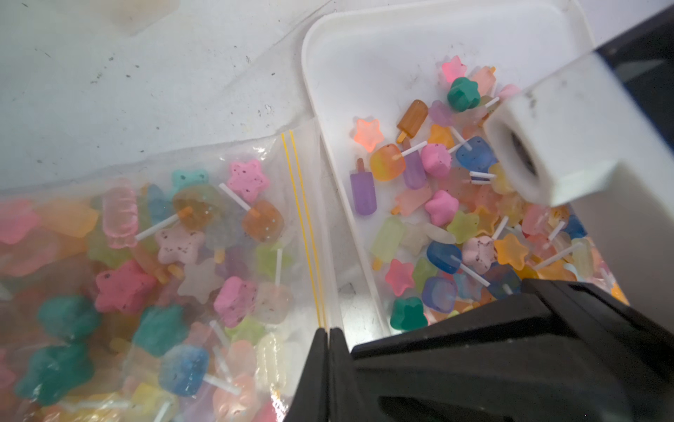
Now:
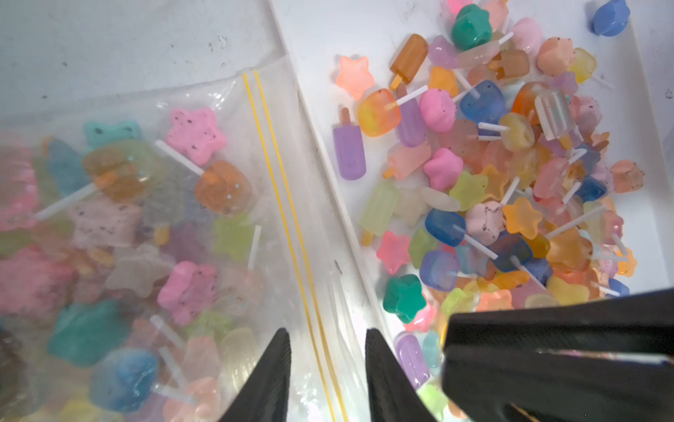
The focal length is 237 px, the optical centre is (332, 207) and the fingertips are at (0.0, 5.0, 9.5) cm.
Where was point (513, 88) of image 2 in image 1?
[499, 143]
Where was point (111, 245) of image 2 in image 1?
[183, 262]
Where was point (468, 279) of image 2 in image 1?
[465, 303]
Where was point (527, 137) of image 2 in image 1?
[513, 183]
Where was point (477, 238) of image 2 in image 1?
[472, 267]
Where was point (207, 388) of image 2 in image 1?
[244, 382]
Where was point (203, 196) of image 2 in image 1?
[248, 226]
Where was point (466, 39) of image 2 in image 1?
[459, 103]
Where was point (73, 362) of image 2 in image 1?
[149, 352]
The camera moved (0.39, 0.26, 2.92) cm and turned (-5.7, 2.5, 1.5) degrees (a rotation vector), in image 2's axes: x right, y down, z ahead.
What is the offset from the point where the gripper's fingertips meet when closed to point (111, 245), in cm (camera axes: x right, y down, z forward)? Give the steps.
Match in image 1: (183, 262)
Lens distortion: small
Corrected for the turn = (183, 262) rotated by (5.7, -2.5, -1.5) degrees = (172, 243)
Parallax in x = 172 - 111 = 61 px
Pixels from centre = 172 - 332 = -160 px
Depth = (focal length · move right - pixels from centre · move ahead) / parallax = (237 · 0.39 - (-160) · 2.92) / 61 = (92.43 - (-467.2)) / 61 = 559.63 / 61 = 9.2 cm
Right of the camera = (x - centre x) · depth / focal length = (111 - 332) · 9.2 / 237 = -8.6 cm
Down from the camera = (y - centre y) · depth / focal length = (245 - 207) · 9.2 / 237 = 1.5 cm
Offset = (right, down, depth) - fingertips = (-8.6, 1.5, 9.2) - (0.0, 5.0, 9.5) = (-8.6, -3.5, -0.3) cm
Between the fingers? no
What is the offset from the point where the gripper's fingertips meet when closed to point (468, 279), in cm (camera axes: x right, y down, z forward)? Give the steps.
Match in image 1: (465, 303)
Lens distortion: small
Corrected for the turn = (465, 303) rotated by (5.7, -2.5, -1.5) degrees = (450, 272)
Parallax in x = 450 - 468 = -18 px
Pixels from centre = 450 - 332 = 118 px
Depth = (focal length · move right - pixels from centre · move ahead) / parallax = (237 · 0.39 - 118 · 2.92) / (-18) = (92.43 - 344.56) / (-18) = -252.13 / (-18) = 14.0 cm
Right of the camera ≈ 8.0 cm
Down from the camera ≈ 4.0 cm
Offset = (right, down, depth) - fingertips = (8.0, 4.0, 14.0) - (0.0, 5.0, 9.5) = (8.0, -1.0, 4.5) cm
Between the fingers? no
